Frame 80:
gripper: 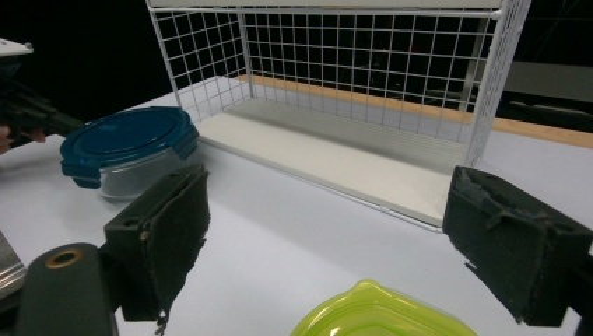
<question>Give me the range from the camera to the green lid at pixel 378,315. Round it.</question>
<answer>16 cm from the camera.</answer>
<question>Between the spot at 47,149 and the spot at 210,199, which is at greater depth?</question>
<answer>The spot at 47,149 is the more distant one.</answer>
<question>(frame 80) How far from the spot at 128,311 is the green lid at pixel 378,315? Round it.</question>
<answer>Roughly 13 cm.</answer>
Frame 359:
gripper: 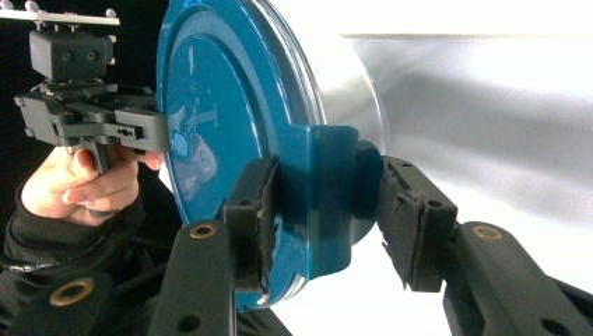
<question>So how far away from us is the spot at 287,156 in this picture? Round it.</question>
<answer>About 10 cm.</answer>
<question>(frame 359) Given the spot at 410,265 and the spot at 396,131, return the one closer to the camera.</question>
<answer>That would be the spot at 410,265.</answer>
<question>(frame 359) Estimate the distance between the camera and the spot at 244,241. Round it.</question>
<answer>Around 7 cm.</answer>
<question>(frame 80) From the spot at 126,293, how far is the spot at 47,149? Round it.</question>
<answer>About 57 cm, straight-line.</answer>
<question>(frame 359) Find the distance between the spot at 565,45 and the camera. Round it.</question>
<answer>Estimated at 15 cm.</answer>
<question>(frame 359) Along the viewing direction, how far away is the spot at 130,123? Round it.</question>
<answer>It's roughly 19 cm from the lens.</answer>
